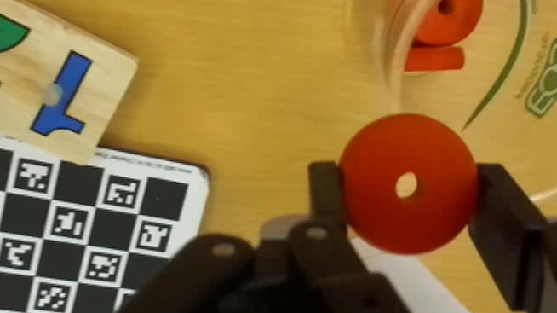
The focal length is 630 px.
The orange disc at <407, 145> is roughly 33 millimetres across.
The image puts the orange disc at <407, 145> at a depth of 148 millimetres.
